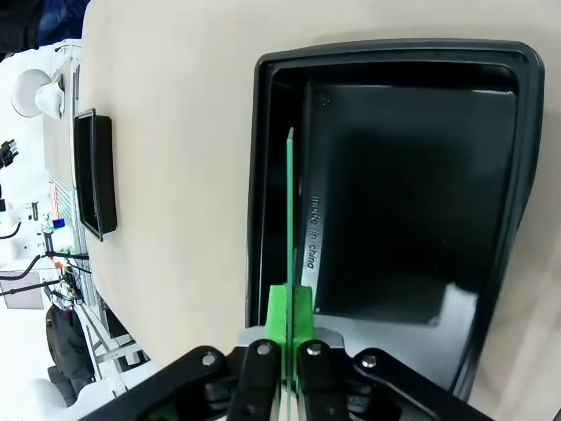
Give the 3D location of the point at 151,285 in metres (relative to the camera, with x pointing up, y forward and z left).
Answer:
(-0.094, 0.425, 0.163)

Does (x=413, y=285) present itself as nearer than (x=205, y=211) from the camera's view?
Yes

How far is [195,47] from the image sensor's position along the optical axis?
278 mm

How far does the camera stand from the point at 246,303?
0.210 meters

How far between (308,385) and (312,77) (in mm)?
148

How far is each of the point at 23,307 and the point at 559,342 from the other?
124.38 inches

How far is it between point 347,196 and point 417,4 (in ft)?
0.344

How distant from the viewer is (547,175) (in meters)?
0.113

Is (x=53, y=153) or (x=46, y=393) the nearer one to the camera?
(x=46, y=393)

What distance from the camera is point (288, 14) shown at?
19.9 centimetres

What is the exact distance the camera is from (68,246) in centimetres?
151.6

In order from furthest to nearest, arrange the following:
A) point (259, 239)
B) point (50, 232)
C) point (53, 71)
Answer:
point (53, 71) → point (50, 232) → point (259, 239)

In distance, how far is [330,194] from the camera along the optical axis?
0.194 m

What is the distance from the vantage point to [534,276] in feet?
0.398

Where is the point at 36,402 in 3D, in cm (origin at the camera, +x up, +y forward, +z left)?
(-38.3, 52.2, 49.0)

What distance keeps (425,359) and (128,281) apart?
452 mm

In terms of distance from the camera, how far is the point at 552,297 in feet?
0.379

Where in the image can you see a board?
(290, 202)
